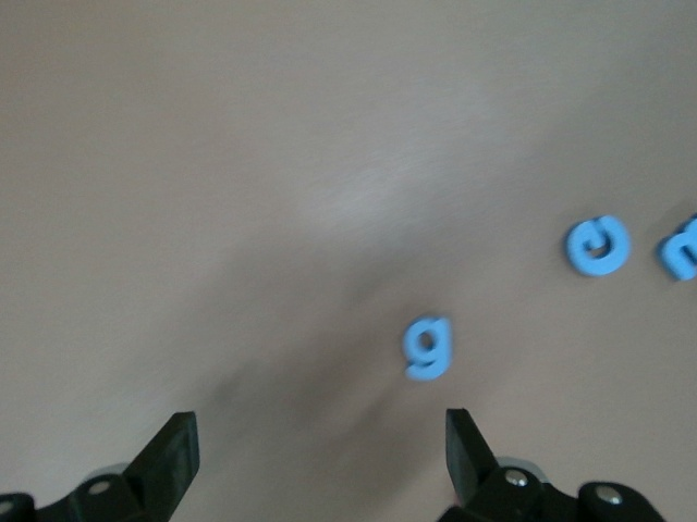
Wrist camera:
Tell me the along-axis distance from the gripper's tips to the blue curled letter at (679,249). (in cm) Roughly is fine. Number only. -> 7
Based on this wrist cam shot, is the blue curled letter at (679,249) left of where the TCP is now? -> nope
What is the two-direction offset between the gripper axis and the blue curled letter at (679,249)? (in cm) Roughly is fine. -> right: 19 / up: 6
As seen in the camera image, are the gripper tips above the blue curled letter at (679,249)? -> nope
